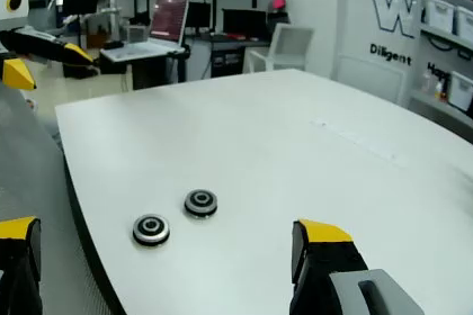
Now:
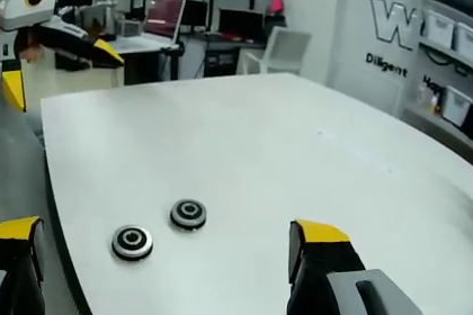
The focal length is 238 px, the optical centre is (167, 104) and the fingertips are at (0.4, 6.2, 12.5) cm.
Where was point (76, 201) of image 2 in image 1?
[95, 196]
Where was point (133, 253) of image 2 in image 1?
[152, 239]
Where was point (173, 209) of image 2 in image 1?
[187, 199]
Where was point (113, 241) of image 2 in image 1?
[133, 228]
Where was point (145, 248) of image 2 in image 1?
[163, 234]
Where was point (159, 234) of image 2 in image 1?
[175, 221]
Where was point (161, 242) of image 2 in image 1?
[177, 228]
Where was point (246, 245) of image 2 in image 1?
[254, 228]
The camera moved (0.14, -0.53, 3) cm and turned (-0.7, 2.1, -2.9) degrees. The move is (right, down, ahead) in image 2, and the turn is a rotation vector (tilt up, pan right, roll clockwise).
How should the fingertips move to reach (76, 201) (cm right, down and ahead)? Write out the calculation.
Same point in image 1: (95, 196)
Lens distortion: too large to triangulate
Estimated depth ≈ 28.0 cm
Right of the camera ≈ -12.1 cm
Down from the camera ≈ 12.9 cm
From the fingertips = (right, down, depth) - fingertips = (-12.1, 12.9, 28.0) - (0.4, 6.2, 12.5) = (-12.5, 6.7, 15.5) cm
Between the fingers? no
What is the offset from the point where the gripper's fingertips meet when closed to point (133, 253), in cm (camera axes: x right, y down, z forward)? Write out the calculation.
Same point in image 1: (152, 239)
Lens distortion: too large to triangulate
Estimated depth ≈ 20.2 cm
Right of the camera ≈ -3.4 cm
Down from the camera ≈ 14.9 cm
From the fingertips = (right, down, depth) - fingertips = (-3.4, 14.9, 20.2) - (0.4, 6.2, 12.5) = (-3.8, 8.7, 7.7) cm
Between the fingers? no
